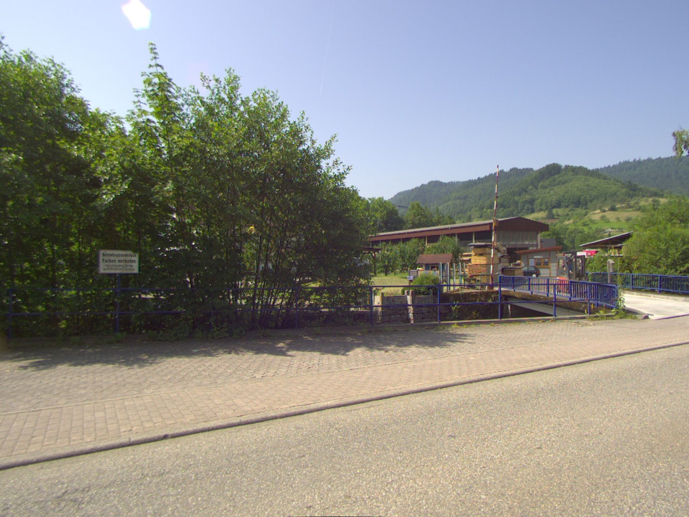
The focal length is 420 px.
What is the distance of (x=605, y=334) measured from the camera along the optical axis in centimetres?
978

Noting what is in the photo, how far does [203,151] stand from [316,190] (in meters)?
2.44

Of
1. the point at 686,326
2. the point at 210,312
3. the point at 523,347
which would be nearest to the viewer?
the point at 523,347

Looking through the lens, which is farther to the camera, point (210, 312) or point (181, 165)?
point (210, 312)

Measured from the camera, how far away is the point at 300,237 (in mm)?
12269

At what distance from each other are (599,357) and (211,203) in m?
8.88

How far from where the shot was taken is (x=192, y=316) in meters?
10.3

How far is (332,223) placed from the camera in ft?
36.5

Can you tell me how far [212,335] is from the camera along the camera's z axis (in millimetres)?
9435

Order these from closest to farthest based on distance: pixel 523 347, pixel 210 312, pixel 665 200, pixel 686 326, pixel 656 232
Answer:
1. pixel 523 347
2. pixel 210 312
3. pixel 686 326
4. pixel 656 232
5. pixel 665 200

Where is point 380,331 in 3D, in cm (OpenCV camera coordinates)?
(86, 168, 1018)

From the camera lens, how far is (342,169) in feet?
34.0

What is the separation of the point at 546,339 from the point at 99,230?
11.1m

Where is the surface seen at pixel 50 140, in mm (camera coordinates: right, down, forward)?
(-7146, -2759, 10219)

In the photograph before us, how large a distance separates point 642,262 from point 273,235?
31886 mm

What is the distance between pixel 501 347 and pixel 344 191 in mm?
4867

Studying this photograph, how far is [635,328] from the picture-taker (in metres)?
10.7

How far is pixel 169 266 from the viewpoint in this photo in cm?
956

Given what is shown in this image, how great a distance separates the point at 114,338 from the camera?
8.98 metres

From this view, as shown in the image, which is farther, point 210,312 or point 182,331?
point 210,312

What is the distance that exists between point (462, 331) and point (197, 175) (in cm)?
700

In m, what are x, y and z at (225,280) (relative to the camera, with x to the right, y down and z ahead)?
(-2.84, 0.51, 10.08)
